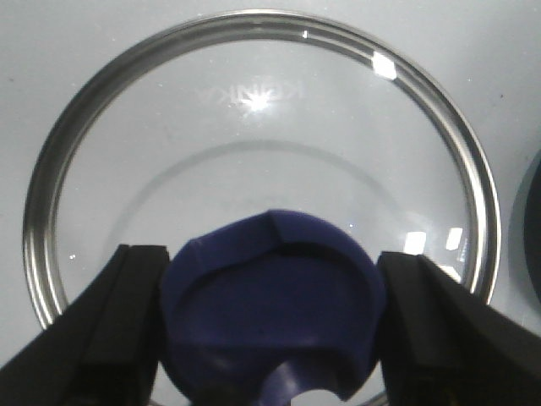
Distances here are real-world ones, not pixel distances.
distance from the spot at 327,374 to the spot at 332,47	12.7 centimeters
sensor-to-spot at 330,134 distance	21.0 centimeters
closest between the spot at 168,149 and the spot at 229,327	the spot at 229,327
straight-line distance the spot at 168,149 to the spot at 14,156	7.4 centimeters
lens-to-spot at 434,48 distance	20.9 centimeters
